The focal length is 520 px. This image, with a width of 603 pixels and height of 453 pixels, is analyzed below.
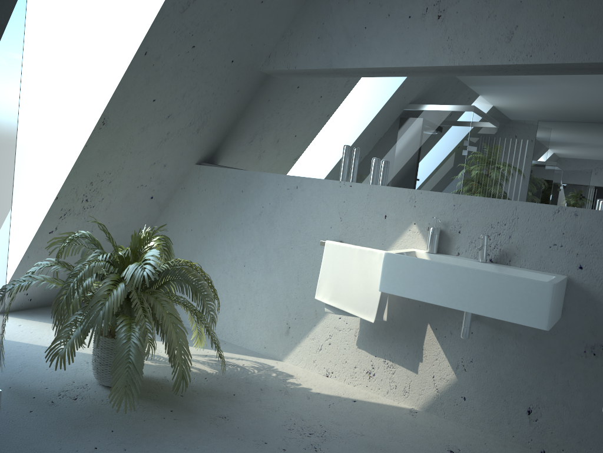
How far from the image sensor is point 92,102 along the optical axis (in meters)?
3.07

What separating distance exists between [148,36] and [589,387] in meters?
2.86

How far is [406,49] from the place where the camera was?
2980 mm

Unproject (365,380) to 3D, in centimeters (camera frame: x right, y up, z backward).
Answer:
(39, -92, -313)

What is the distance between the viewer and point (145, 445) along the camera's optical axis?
7.31 feet

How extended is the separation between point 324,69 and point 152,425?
2271mm

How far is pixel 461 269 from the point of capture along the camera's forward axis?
2414mm

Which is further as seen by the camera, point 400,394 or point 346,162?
point 346,162

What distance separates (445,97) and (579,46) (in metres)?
0.71

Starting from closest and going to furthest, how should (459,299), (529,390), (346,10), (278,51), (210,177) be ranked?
(459,299) < (529,390) < (346,10) < (278,51) < (210,177)

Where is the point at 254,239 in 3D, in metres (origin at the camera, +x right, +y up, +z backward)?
(-0.32, -0.09, -3.59)

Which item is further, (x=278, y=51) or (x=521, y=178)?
(x=278, y=51)

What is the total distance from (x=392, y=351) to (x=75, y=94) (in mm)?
2434

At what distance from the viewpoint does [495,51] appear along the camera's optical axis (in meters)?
2.71

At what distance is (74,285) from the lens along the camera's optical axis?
7.83 ft

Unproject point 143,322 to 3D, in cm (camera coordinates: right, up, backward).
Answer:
(-72, -44, -240)

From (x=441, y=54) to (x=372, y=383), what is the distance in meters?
1.92

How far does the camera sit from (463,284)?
2.41m

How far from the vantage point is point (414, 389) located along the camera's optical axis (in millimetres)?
2963

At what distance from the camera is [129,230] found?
158 inches

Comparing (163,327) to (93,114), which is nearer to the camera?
(163,327)

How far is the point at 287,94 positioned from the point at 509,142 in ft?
4.96

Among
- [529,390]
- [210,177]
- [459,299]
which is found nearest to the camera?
[459,299]
